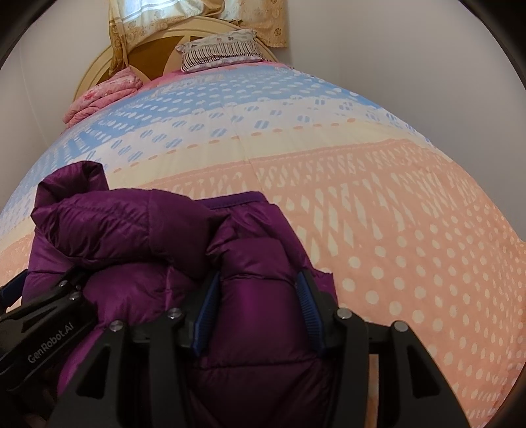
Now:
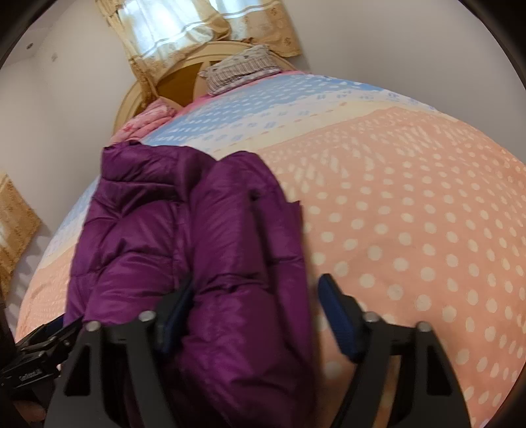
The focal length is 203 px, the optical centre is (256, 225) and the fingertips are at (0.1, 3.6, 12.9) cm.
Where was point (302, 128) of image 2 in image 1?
[306, 141]
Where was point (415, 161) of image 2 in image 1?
[439, 223]
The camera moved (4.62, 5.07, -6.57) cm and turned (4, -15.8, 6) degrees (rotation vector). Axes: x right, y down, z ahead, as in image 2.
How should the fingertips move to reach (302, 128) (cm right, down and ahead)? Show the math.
Same point in image 1: (306, 141)
Lens distortion: large, but it has little effect on this depth
With the camera's turn undone = (306, 141) rotated by (-4, 15.8, -6) degrees = (359, 141)
Shift in x = 359 - 302 = 57 px
Pixels from centre = 359 - 256 = 103 px
Depth = (focal length · move right - pixels from centre · move ahead) / shift = (203 · 4.62 - 103 · (-6.57)) / 57 = (937.86 - (-676.71)) / 57 = 1614.57 / 57 = 28.3 cm
Right of the camera ≈ 7.1 cm
Down from the camera ≈ -15.0 cm
Offset = (right, down, depth) - fingertips = (7.1, -15.0, 28.3) - (0.1, 3.6, 12.9) = (7.0, -18.6, 15.4) cm
Between the fingers? no
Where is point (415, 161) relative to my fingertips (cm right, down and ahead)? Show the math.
Same point in image 1: (439, 223)
Lens distortion: too large to triangulate
Depth ≈ 14.8 cm
Right of the camera ≈ 15.8 cm
Down from the camera ≈ -6.4 cm
Offset = (right, down, depth) - fingertips = (15.8, -6.4, 14.8) - (0.1, 3.6, 12.9) = (15.7, -10.0, 1.9) cm
Between the fingers? no
